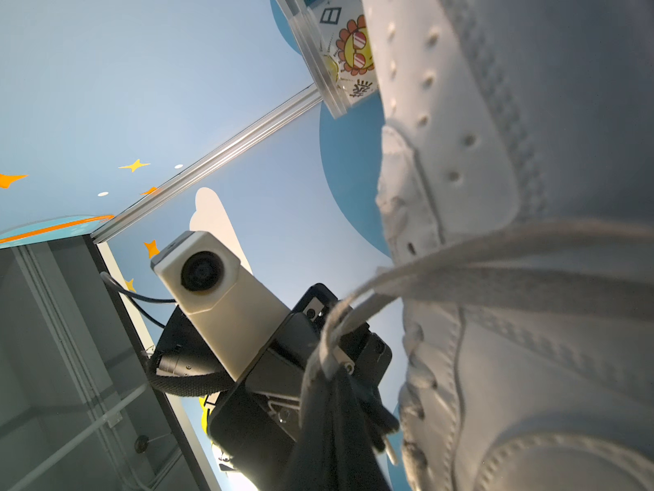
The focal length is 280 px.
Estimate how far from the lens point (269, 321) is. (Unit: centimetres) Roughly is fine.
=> 16 centimetres.
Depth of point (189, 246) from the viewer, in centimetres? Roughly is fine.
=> 14 centimetres.
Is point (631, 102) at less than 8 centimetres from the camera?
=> Yes.
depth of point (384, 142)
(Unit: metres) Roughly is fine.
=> 0.07 metres.
